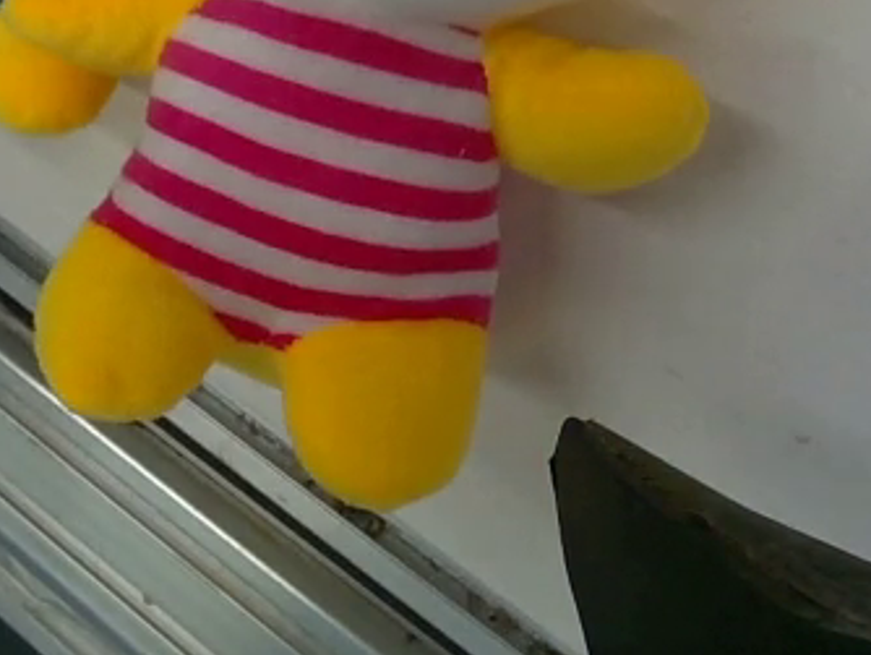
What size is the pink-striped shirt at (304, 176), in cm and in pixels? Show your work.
True size ≈ 7.1 cm
Endpoints: (141, 143), (496, 216)
Size in the image = √((496 - 141)² + (216 - 143)²) = 362 px
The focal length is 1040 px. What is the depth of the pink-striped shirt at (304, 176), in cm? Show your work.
Distance = focal length · true size / size in the image = 1040 · 7.1 / 362 = 20.4 cm
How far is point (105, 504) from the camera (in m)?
0.322
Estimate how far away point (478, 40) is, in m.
0.187
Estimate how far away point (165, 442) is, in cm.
31.4
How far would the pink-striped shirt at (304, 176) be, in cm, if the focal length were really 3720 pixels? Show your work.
Distance = focal length · true size / size in the image = 3720 · 7.1 / 362 = 73.0 cm
